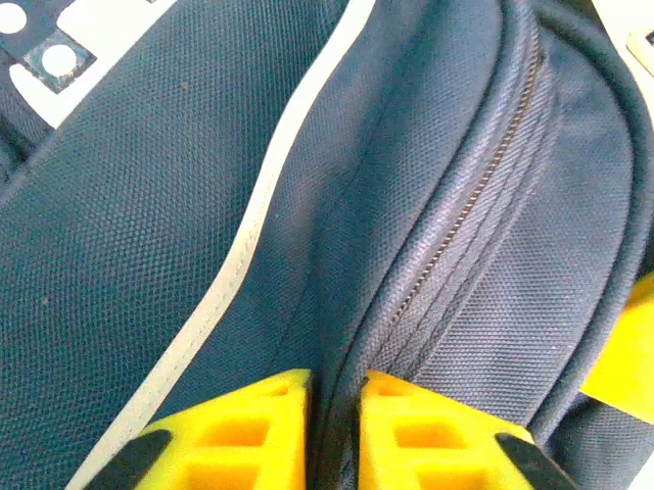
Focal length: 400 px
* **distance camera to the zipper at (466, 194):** 8 cm
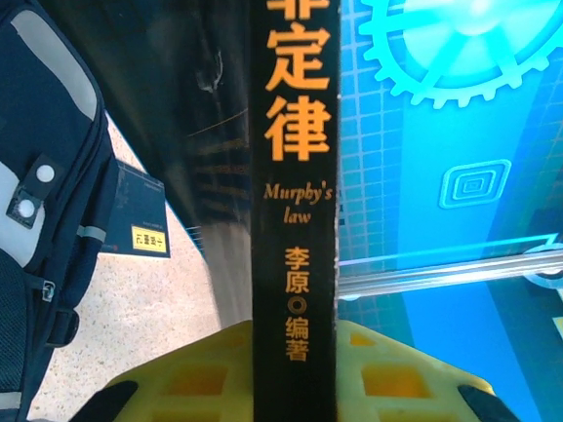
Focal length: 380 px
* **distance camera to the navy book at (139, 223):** 54 cm
